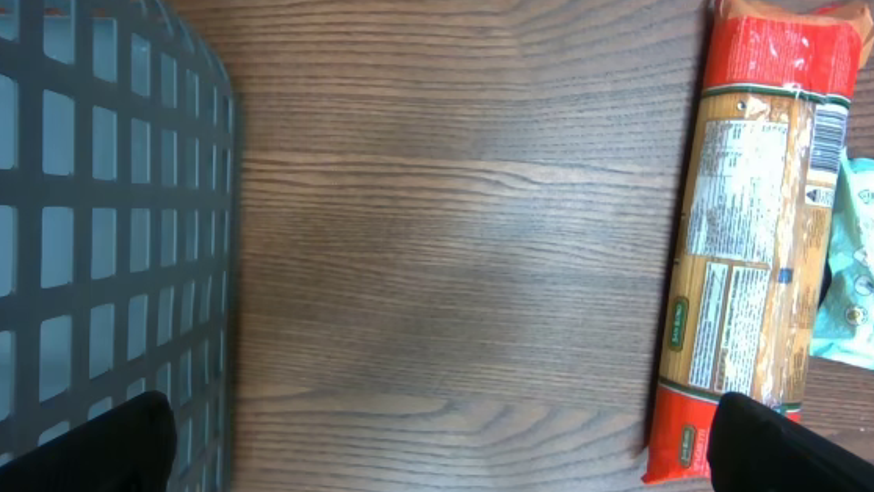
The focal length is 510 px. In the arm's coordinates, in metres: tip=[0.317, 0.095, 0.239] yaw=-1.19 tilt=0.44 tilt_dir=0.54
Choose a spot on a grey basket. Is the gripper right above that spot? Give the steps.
Grey basket: pixel (71, 191)
Going straight down, the gripper lands at: (459, 284)
Error right in the image: about -0.139 m
Error up in the image: about 0.049 m
Image right, in the arm's axes = (cos(yaw), sin(yaw)) = (cos(-1.19), sin(-1.19)) = (0.372, -0.928)
Image up, in the arm's axes = (-sin(yaw), cos(yaw)) = (0.928, 0.372)
Move = error right * image right + error up * image up = -0.139 * (0.372, -0.928) + 0.049 * (0.928, 0.372) = (-0.006, 0.147) m
Goal = tip + move = (0.317, 0.095) + (-0.006, 0.147) = (0.311, 0.242) m
Distance to move = sqrt((-0.006)^2 + 0.147^2) = 0.147 m
Lined up (within 0.02 m)? 0.147 >= 0.02, so no
